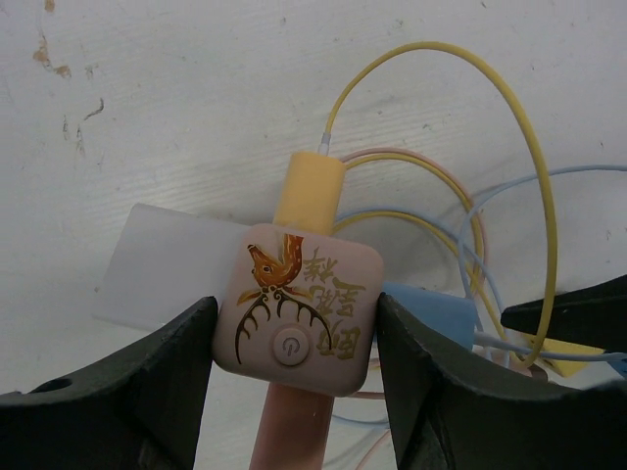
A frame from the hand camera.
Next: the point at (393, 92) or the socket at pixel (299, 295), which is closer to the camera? the socket at pixel (299, 295)
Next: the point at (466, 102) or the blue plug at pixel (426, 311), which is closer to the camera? the blue plug at pixel (426, 311)
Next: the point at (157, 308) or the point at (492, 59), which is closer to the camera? the point at (157, 308)
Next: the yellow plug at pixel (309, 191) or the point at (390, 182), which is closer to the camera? the yellow plug at pixel (309, 191)
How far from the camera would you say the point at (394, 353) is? about 11.4 cm
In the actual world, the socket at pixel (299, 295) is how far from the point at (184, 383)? about 4.6 cm
